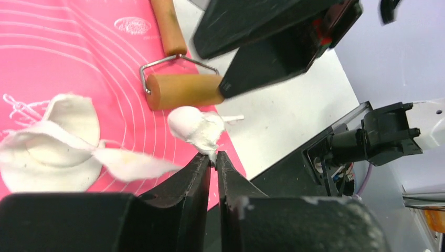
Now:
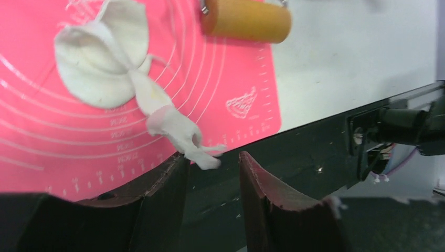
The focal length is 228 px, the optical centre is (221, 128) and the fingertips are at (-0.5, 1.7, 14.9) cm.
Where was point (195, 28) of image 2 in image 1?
[143, 107]
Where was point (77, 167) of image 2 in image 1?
out of view
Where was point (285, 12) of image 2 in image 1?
[219, 77]
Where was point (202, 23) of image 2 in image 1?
[148, 102]
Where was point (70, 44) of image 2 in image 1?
[15, 149]
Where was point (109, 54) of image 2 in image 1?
[62, 146]
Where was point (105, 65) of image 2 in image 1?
[57, 160]
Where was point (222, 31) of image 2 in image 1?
[167, 104]
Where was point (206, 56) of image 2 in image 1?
[158, 129]
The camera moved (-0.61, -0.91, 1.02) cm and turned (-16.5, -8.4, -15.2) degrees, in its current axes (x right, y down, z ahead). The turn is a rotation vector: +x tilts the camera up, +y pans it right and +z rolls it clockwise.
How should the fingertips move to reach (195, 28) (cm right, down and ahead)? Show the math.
Match in image 1: (143, 107)
Lens distortion: small
With the camera's turn undone = (143, 107) rotated by (16.5, 8.4, 15.2) degrees = (191, 23)
Parallax in y = 23 - 28 = -5 px, too small to triangulate
Depth ≈ 23.8 cm
Right of the camera = (x - centre x) × depth / focal length = (195 - 221) × 23.8 / 228 = -2.7 cm
Down from the camera = (y - centre y) × depth / focal length = (28 - 128) × 23.8 / 228 = -10.4 cm
From the fingertips = (right, down, depth) - fingertips = (-2.7, -10.4, 23.8) - (-0.5, 1.7, 14.9) = (-2.2, -12.1, 8.9) cm
Would the fingertips close on that exact spot? no
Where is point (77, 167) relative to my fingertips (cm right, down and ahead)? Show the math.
Match in image 1: out of view, so can't triangulate
Depth ≈ 19.9 cm
Right of the camera = (x - centre x) × depth / focal length = (77 - 221) × 19.9 / 228 = -12.6 cm
Down from the camera = (y - centre y) × depth / focal length = (167 - 128) × 19.9 / 228 = 3.4 cm
From the fingertips = (right, down, depth) - fingertips = (-12.6, 3.4, 19.9) - (-0.5, 1.7, 14.9) = (-12.1, 1.7, 5.0) cm
Would the fingertips close on that exact spot? no
